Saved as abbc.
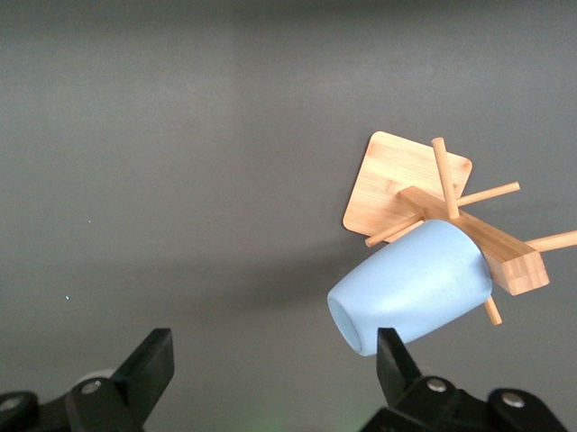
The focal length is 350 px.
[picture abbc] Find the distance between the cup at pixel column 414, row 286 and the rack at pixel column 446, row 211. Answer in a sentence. The cup at pixel column 414, row 286 and the rack at pixel column 446, row 211 are 143 millimeters apart.
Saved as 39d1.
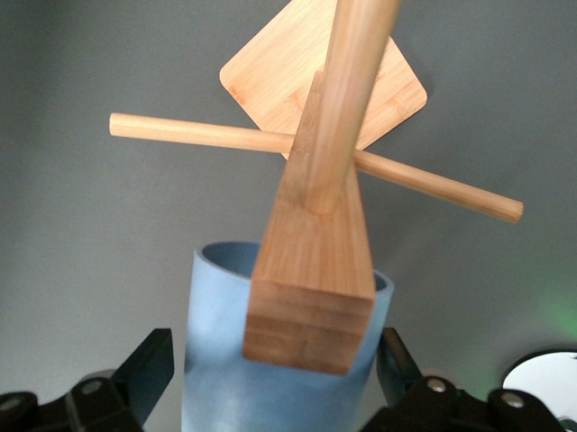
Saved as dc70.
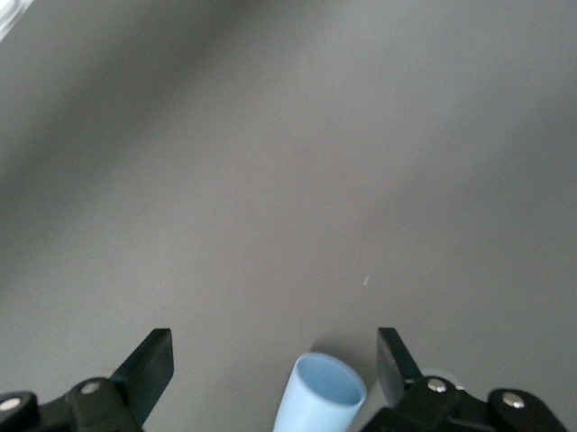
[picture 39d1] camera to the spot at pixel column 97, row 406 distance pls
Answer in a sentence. The range from the camera to the spot at pixel column 97, row 406 is 96 millimeters.
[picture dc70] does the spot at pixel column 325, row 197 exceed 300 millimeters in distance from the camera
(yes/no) Yes.
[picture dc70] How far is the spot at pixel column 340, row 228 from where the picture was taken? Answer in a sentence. The image puts the spot at pixel column 340, row 228 at a depth of 386 millimeters.
